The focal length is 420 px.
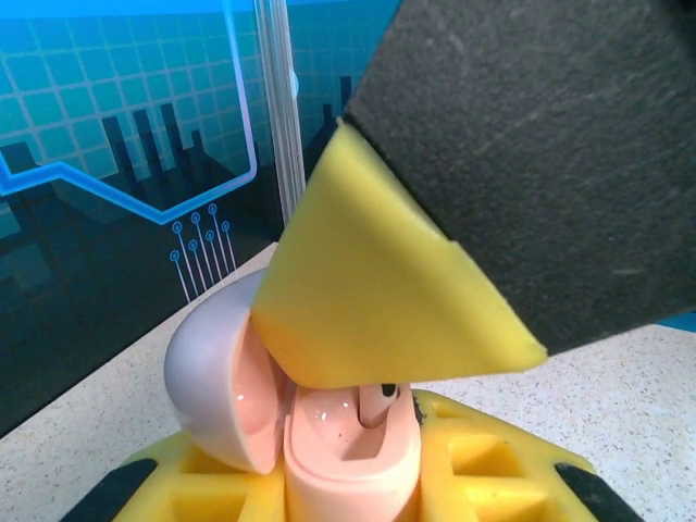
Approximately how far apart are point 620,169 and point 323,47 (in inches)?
28.44

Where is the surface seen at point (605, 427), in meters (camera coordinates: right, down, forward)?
(0.266, 0.173, 0.433)

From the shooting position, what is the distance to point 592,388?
0.48 meters

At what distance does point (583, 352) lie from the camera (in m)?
0.53

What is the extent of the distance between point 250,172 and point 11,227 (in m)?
0.37

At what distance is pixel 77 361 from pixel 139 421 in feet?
0.44

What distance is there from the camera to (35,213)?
460 millimetres

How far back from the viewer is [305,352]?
0.206 ft

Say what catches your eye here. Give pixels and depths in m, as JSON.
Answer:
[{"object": "pale pinkish earbud", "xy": [375, 405], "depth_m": 0.069}, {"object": "round pink charging case", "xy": [348, 462], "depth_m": 0.062}]

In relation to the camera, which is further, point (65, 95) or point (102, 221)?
point (102, 221)

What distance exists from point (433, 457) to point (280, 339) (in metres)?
0.03

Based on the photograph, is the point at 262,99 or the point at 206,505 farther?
the point at 262,99

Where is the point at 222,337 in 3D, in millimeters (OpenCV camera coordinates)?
(-18, 11, 60)

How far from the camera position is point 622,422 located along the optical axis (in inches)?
17.20

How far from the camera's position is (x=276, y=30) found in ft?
2.24

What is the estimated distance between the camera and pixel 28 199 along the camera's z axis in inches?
17.79

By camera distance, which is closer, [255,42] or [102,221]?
[102,221]

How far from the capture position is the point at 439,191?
0.139 ft
